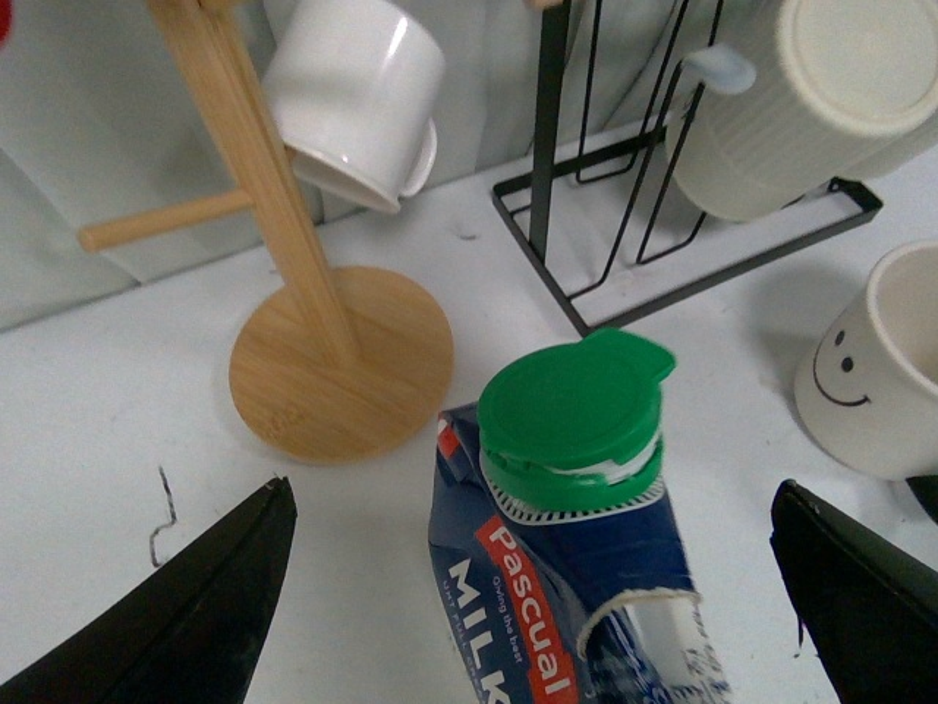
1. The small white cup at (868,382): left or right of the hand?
Right.
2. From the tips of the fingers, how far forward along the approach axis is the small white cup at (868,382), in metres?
0.138 metres.
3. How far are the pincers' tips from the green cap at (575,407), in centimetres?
1.8 centimetres.
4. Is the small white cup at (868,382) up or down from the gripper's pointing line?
Down.
